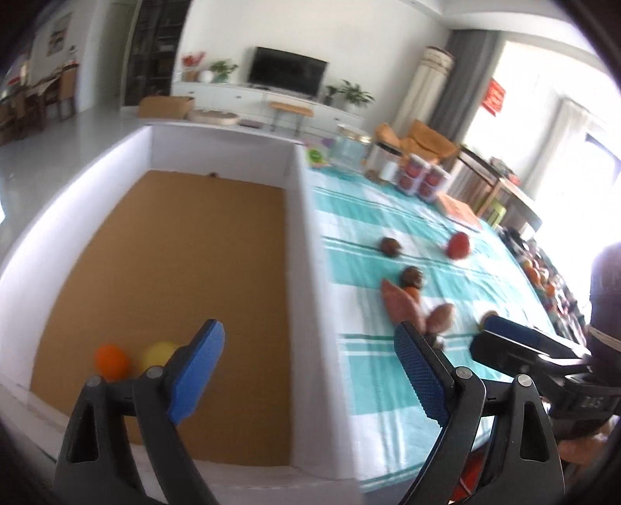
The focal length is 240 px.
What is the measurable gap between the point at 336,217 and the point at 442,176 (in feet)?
1.404

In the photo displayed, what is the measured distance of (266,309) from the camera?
257 millimetres

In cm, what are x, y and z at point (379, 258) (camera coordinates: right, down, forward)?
(12.2, 0.2, 39.5)

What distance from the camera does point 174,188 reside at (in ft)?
1.164

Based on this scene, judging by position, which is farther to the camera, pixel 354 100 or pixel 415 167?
pixel 354 100

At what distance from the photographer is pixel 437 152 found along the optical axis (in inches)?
80.30

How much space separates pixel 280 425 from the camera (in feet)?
0.569

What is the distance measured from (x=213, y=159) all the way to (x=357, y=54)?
283.9 cm

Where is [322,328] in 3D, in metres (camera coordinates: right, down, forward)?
(0.010, 0.046, 0.152)

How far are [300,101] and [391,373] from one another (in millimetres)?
2806

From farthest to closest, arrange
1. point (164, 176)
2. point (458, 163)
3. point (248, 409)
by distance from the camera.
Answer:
1. point (458, 163)
2. point (164, 176)
3. point (248, 409)

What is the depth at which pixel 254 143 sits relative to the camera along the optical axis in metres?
0.383

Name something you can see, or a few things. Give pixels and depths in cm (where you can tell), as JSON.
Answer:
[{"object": "white-walled box", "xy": [299, 217]}, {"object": "red fruit", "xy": [458, 245], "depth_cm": 45.6}, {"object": "yellow fruit", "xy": [159, 356], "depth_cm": 17.3}]

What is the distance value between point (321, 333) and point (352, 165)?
559 millimetres

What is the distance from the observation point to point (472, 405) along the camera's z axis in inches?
2.02

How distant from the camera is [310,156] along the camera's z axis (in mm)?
556

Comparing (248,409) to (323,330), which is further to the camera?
(248,409)

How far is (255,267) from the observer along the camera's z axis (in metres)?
0.295
